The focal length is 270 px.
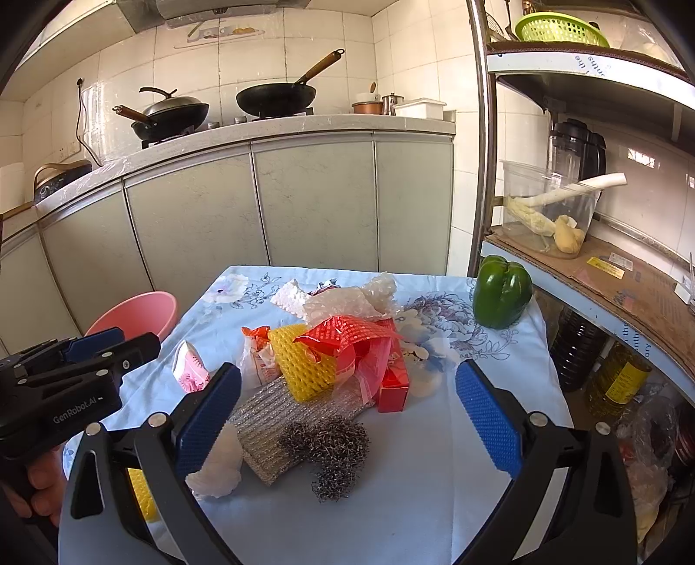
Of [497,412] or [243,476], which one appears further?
[243,476]

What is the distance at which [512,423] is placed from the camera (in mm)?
64

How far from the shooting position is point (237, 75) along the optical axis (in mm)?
882

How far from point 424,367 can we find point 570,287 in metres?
0.305

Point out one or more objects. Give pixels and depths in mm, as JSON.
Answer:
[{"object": "metal shelf rack", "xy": [579, 288], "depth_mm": 313}, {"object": "steel wool ball", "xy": [332, 450], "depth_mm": 157}, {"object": "red box", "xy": [391, 370], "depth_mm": 222}, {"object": "green bell pepper", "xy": [502, 291], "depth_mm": 276}]

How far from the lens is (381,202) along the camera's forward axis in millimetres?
898

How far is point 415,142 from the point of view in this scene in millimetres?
845

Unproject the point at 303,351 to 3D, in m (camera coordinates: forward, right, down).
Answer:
(0.244, -0.043, 0.061)

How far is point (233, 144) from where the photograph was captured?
23.99 inches

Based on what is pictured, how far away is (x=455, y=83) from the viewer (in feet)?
2.484

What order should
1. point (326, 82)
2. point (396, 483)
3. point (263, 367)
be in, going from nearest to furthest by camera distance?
point (396, 483)
point (263, 367)
point (326, 82)

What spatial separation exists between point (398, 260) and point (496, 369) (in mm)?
820

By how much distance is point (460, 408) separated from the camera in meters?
0.219

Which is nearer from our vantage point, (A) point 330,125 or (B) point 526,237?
(B) point 526,237

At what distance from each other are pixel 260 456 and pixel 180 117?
1.004 meters

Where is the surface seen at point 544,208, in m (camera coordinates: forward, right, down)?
(0.443, 0.417, -0.168)

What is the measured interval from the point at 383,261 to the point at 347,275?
61.7 cm

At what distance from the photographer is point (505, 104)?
623 millimetres
